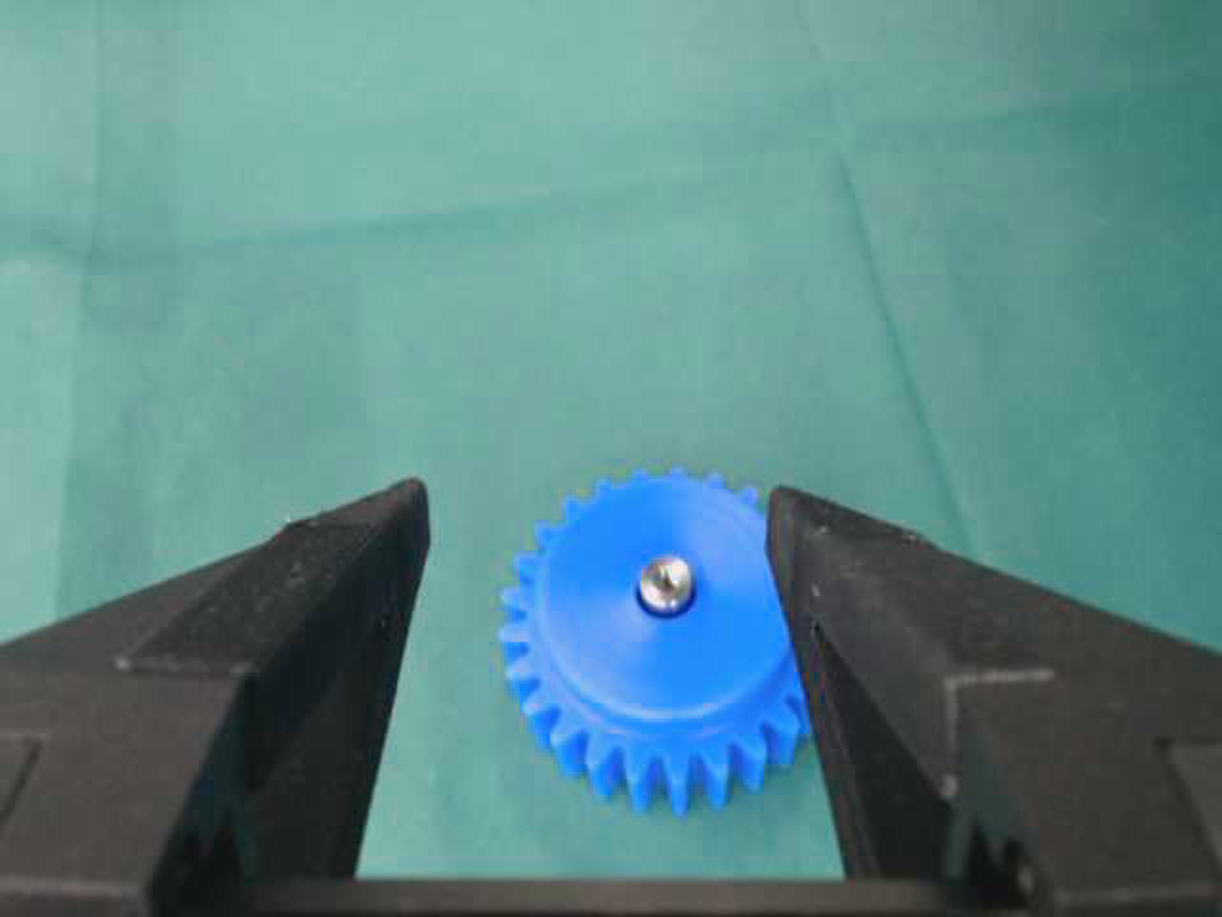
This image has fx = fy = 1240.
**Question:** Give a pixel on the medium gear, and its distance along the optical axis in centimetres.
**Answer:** (650, 640), 27.0 cm

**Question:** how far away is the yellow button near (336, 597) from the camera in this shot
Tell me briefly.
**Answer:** I don't see any yellow button in this image.

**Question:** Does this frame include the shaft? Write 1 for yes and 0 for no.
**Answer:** 1

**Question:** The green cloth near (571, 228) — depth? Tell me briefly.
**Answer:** The range from the camera to the green cloth near (571, 228) is 38.2 cm.

